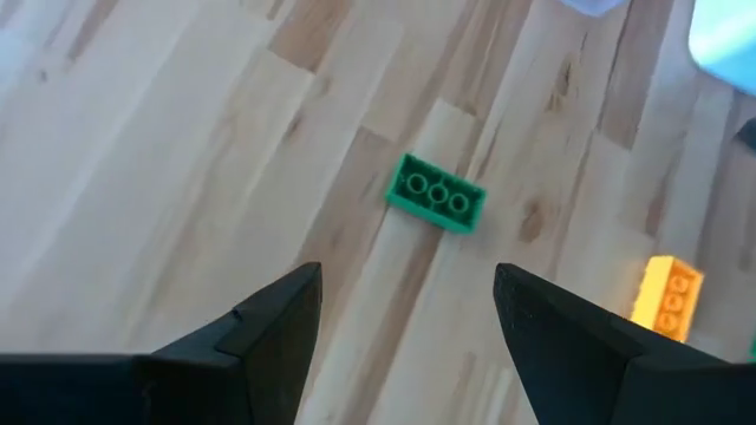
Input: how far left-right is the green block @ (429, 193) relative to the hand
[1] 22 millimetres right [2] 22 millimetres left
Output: [1] 22 millimetres right
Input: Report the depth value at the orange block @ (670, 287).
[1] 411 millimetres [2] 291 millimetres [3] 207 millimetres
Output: [2] 291 millimetres
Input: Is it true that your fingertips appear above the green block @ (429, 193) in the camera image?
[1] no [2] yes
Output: [1] no
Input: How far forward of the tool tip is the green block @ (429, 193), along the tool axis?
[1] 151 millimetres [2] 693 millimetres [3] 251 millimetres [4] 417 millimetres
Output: [1] 151 millimetres
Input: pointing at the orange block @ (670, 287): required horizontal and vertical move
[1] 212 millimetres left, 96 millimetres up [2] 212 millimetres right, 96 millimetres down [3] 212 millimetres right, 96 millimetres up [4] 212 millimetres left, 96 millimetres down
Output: [2] 212 millimetres right, 96 millimetres down
